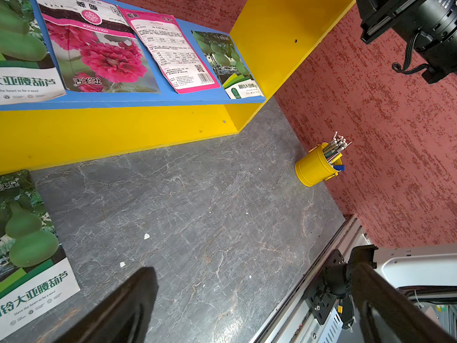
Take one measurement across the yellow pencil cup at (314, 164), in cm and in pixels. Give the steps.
Actual span: about 9.4 cm
Opposite edges: (309, 152), (321, 181)
Span in the image = sqrt((321 - 309)^2 + (181 - 152)^2) = 31 px
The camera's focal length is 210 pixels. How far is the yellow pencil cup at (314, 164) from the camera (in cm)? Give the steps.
Distance from the camera = focal length * actual span / span in the image = 210 * 9.4 / 31 = 63.7 cm
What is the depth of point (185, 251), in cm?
37.1
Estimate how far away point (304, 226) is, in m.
0.586
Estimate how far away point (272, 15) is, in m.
0.447
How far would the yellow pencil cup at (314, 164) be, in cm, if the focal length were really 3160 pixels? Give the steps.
Distance from the camera = focal length * actual span / span in the image = 3160 * 9.4 / 31 = 958.2 cm
